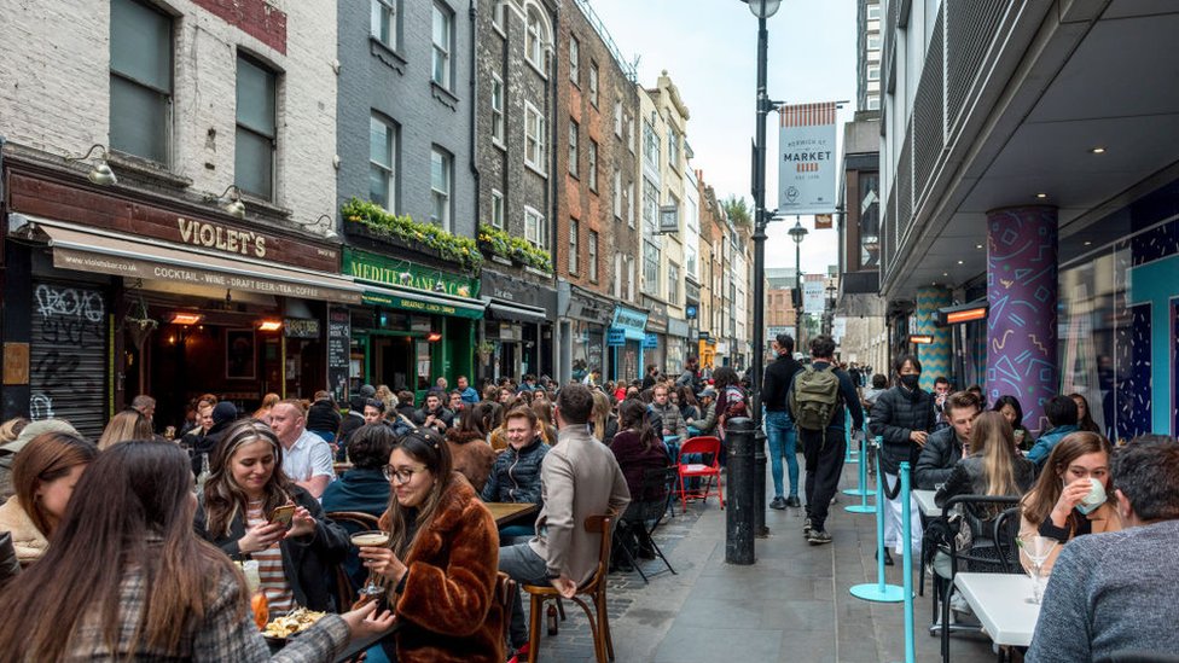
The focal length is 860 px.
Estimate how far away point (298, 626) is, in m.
3.17
